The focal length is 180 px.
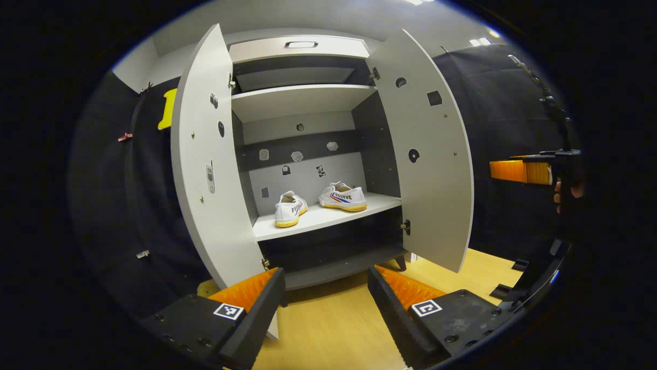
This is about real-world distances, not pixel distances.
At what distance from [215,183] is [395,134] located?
486 mm

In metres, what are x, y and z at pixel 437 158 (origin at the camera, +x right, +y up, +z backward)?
(0.258, 0.071, -0.346)

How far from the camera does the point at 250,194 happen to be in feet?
1.890

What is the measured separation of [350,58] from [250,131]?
51.2cm

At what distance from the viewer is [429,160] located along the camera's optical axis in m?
0.374

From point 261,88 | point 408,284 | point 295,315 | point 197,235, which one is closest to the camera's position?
point 408,284

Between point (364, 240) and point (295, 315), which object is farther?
point (364, 240)

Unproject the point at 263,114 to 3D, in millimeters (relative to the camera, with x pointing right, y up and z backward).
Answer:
(-248, 311, -587)

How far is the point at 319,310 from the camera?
1.308ft

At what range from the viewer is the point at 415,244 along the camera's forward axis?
462 mm

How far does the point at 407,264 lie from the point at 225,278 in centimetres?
63.0

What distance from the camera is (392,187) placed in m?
0.567

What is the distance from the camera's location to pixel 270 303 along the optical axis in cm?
9.2

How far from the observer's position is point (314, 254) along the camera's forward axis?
0.579 m

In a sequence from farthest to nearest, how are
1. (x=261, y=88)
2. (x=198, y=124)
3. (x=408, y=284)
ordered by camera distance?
(x=261, y=88) > (x=198, y=124) > (x=408, y=284)

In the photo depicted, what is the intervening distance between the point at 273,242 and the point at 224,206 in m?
0.451

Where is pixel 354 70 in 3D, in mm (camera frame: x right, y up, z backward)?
(112, 542, -570)

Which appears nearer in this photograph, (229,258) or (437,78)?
(229,258)

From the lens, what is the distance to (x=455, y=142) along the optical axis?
11.22 inches

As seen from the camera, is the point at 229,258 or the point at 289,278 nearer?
the point at 229,258

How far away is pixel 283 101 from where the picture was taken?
1.684 ft

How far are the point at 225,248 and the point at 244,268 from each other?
7.8 cm

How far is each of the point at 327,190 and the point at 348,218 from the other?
16.4cm
